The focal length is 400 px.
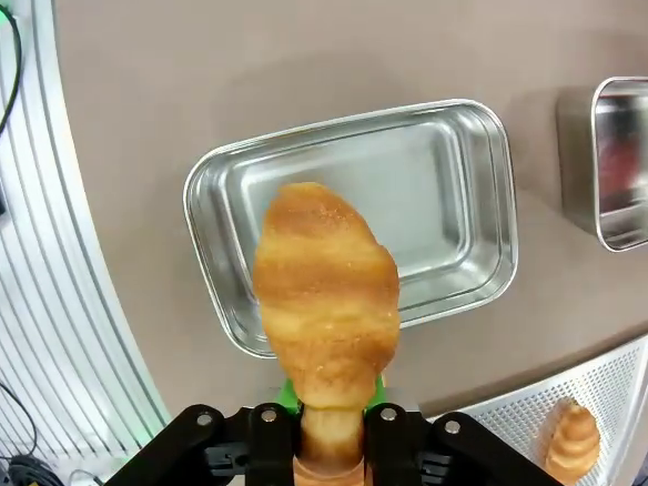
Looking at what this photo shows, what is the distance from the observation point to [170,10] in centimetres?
22.3

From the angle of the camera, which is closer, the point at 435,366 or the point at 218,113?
the point at 218,113

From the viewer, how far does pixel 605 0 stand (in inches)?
9.35

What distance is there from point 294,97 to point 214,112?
53 mm

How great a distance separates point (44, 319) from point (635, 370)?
730 mm

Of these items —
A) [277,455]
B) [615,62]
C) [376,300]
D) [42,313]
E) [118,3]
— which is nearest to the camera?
[277,455]

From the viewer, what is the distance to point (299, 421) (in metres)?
0.11

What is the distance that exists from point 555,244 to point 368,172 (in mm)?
172

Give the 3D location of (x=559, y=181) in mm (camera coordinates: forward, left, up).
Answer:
(279, -188, 50)

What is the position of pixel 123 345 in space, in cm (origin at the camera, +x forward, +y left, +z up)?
(44.0, 24.7, -12.4)

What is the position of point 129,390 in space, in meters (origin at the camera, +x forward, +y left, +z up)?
(0.458, 0.256, -0.190)

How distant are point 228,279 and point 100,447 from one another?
46.4 cm

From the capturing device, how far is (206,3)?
0.736 ft

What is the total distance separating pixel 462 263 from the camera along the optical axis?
270 millimetres

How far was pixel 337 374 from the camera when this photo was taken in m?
0.10

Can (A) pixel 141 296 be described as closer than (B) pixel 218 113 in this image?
No

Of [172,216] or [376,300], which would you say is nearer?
[376,300]

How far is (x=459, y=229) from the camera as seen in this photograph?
0.27 m

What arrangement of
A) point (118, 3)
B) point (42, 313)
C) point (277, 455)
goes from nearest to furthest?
point (277, 455)
point (118, 3)
point (42, 313)

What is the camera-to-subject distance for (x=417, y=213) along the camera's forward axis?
0.27 metres

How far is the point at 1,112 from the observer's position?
34.0 cm

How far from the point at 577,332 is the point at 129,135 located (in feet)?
1.36

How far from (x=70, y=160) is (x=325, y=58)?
308 mm
